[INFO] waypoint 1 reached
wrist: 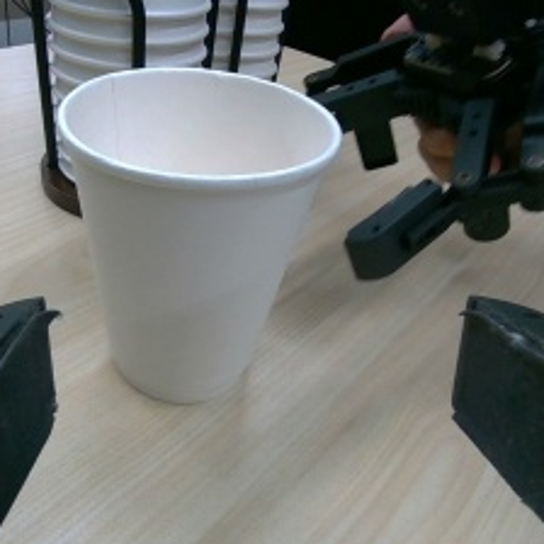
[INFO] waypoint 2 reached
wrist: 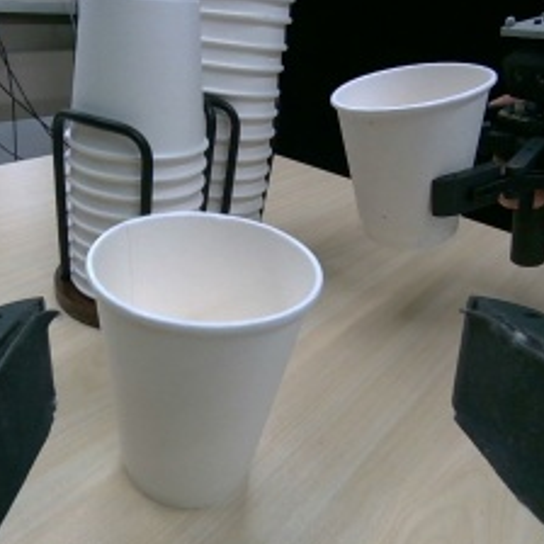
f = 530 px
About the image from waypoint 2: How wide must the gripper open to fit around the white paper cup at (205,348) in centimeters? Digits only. 7.2
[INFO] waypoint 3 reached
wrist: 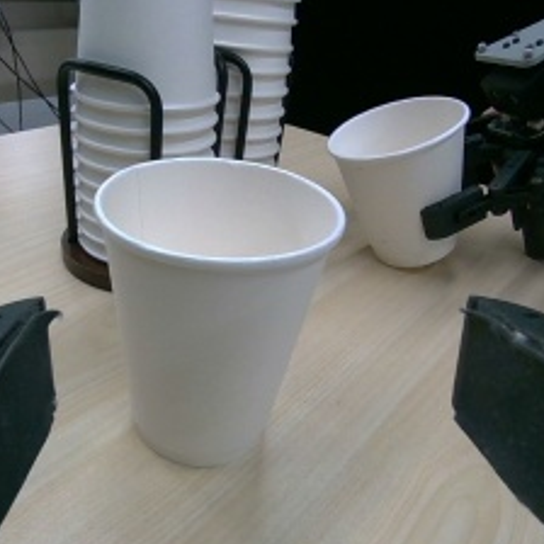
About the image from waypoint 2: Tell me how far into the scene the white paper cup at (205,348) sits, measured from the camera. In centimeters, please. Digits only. 16.8
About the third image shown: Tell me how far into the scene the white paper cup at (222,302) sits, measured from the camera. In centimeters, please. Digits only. 16.2
